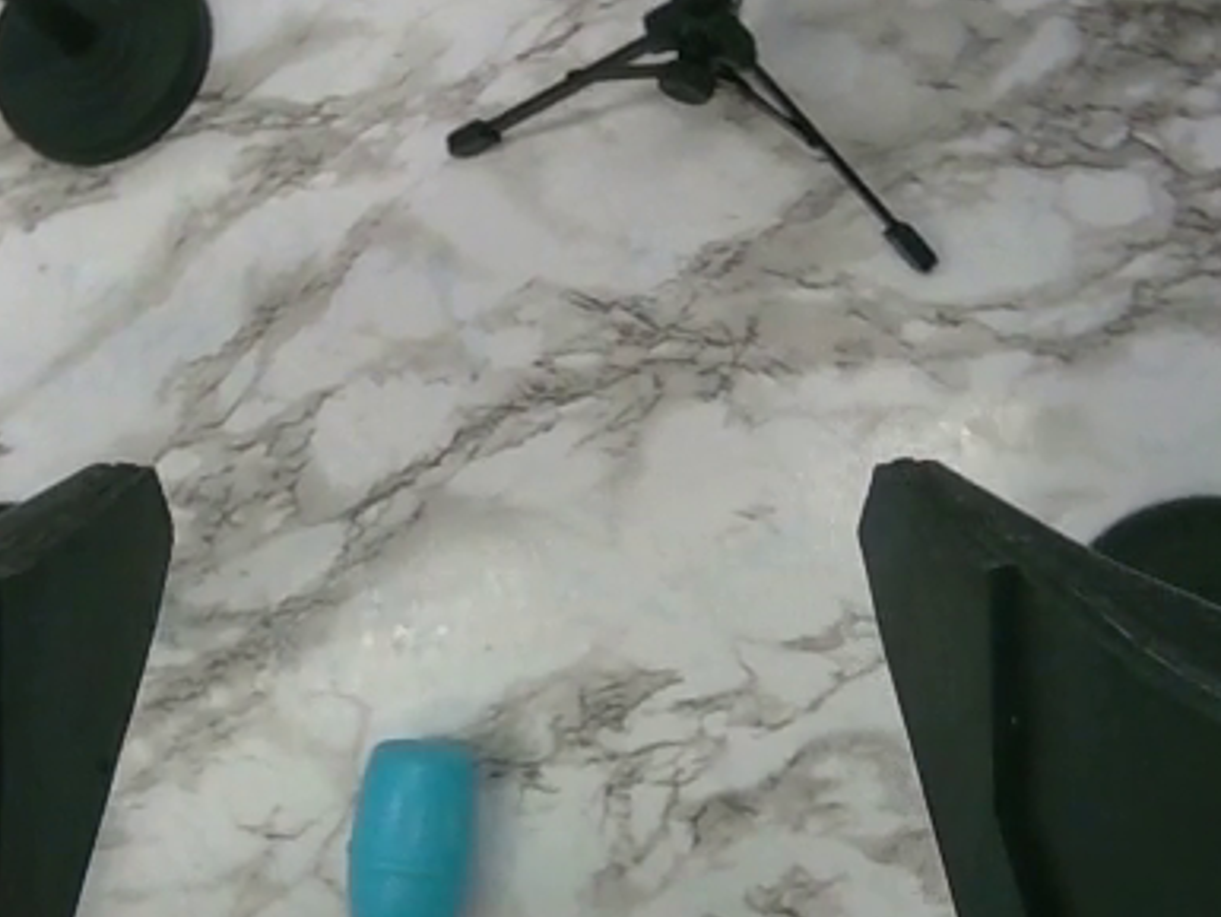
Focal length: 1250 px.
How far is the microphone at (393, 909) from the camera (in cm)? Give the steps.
Physical span ≈ 3.9 cm
Edges: (350, 908), (461, 913)
Span in pixels = √((461 − 350)² + (913 − 908)²) = 111 px
Depth = focal length × physical span ÷ span in pixels = 1250 × 3.9 ÷ 111 = 43.9 cm
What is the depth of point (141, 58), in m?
0.56
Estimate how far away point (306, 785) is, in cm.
48.6
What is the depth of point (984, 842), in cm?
11.1
